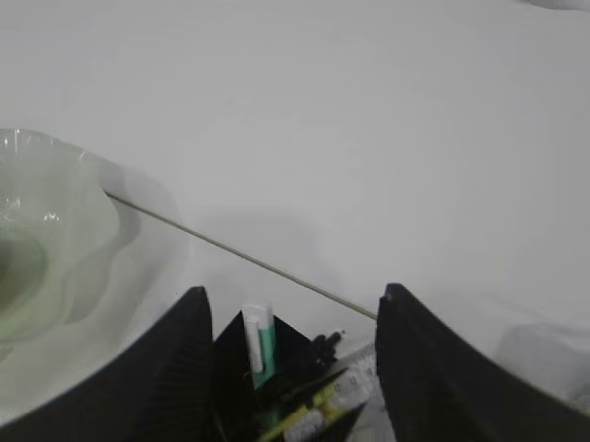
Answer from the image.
wondering how long the white-green knife is
Report lengths in cm. A rough figure will do. Don't use digits. Four centimetres
The white-green knife — depth? Report lengths in cm. A rough figure will do. Don't use digits. Twenty-two centimetres
